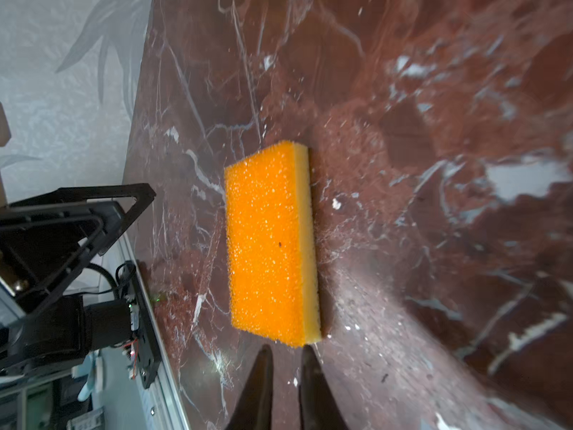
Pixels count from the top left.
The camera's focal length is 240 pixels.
pixel <311, 248> camera depth: 14.7 cm
camera depth of pixel <288, 183>: 14.5 cm
camera range to pixel <462, 364>: 10.0 cm
